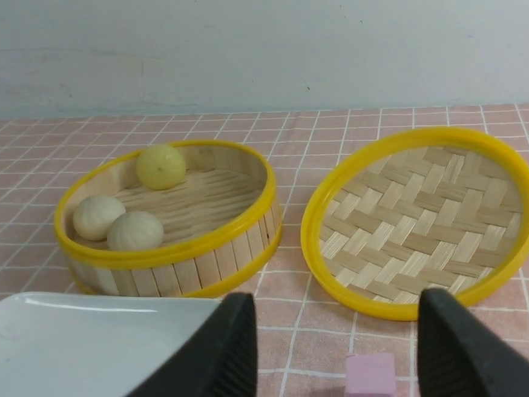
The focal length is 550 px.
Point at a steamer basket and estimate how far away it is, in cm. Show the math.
Position in the image: (218, 213)
Edges: (54, 219), (280, 219)
Size in the image = 280 - 54 = 226 px
Real size: about 22.3 cm
Depth = focal length * real size / size in the image = 550 * 22.3 / 226 = 54.3 cm
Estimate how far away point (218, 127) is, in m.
0.845
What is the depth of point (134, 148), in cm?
81.6
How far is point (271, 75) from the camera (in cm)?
84.6
